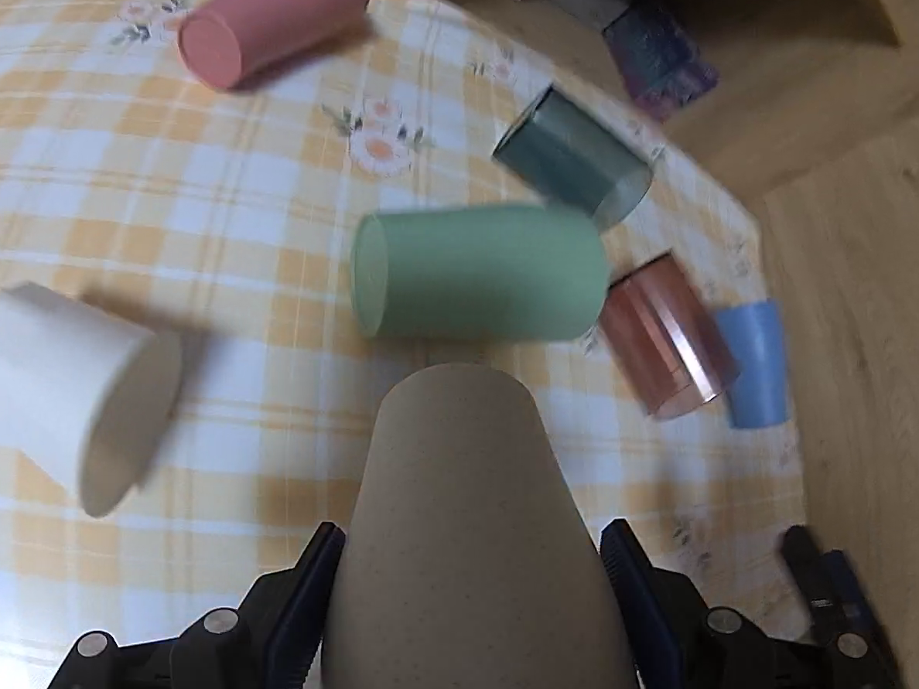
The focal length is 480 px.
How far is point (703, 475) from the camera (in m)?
0.34
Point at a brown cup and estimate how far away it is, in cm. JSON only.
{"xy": [665, 341], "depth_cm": 26.4}
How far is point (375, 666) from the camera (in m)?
0.07
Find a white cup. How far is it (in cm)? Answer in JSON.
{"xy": [80, 383], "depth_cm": 9.3}
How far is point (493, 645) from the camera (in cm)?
6.8
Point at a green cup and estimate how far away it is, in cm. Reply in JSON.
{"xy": [497, 271], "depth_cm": 18.8}
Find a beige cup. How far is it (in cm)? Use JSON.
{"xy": [476, 645], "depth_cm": 6.8}
